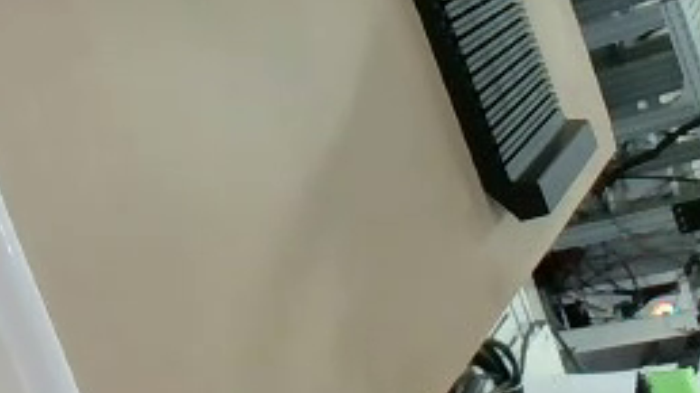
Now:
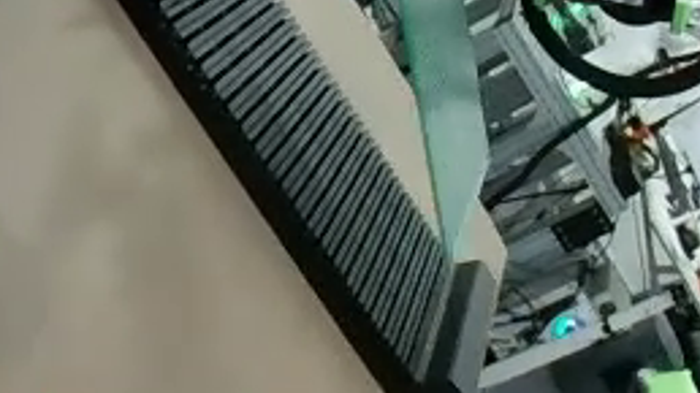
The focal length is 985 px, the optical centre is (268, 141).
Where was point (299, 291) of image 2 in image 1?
[433, 74]
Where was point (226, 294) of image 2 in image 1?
[376, 44]
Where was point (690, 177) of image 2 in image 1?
out of view
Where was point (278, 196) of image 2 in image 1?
out of view
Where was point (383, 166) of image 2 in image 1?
[524, 18]
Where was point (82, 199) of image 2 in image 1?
out of view
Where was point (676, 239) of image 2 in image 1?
out of view
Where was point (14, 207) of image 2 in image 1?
out of view
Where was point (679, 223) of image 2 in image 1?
out of view
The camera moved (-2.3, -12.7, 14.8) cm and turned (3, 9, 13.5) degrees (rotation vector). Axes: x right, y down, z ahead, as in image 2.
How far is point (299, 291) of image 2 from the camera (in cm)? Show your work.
In image 1: (433, 74)
Lens distortion: small
With the camera's turn undone = (433, 74) rotated by (-3, -9, -13.5) degrees = (264, 108)
Shift in y = 108 − 291 = -183 px
Pixels from centre = 108 − 141 = -33 px
Depth = (focal length × move down − pixels from centre × move ahead) ÷ shift = (985 × (-12.7) − (-33) × 14.8) ÷ (-183) = (-12509.5 − (-488.4)) ÷ (-183) = -12021.1 ÷ (-183) = 65.7 cm
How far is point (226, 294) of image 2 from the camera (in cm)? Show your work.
In image 1: (376, 44)
Lens distortion: small
With the camera's turn undone = (376, 44) rotated by (-3, -9, -13.5) degrees = (203, 91)
Shift in y = 91 − 294 = -203 px
Pixels from centre = 91 − 141 = -50 px
Depth = (focal length × move down − pixels from centre × move ahead) ÷ shift = (985 × (-12.7) − (-50) × 14.8) ÷ (-203) = (-12509.5 − (-740)) ÷ (-203) = -11769.5 ÷ (-203) = 58.0 cm
